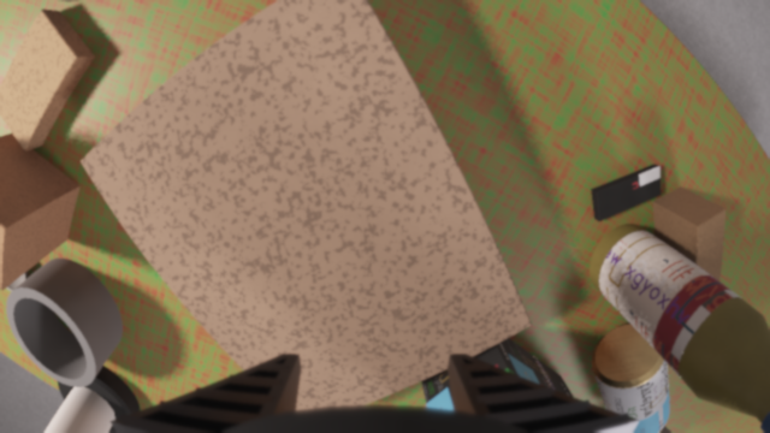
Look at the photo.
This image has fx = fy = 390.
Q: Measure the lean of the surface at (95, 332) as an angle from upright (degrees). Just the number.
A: 0
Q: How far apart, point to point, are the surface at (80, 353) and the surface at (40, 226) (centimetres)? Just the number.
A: 13.6
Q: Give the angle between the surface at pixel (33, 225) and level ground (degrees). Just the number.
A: 90
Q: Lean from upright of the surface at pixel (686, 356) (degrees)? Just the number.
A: 0
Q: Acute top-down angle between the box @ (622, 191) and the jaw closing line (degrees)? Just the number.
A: 20
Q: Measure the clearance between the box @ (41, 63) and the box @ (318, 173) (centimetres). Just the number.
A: 5.4
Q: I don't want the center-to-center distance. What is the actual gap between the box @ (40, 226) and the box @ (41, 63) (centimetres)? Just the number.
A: 0.8
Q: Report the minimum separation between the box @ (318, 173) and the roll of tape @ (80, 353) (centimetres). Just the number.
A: 9.0
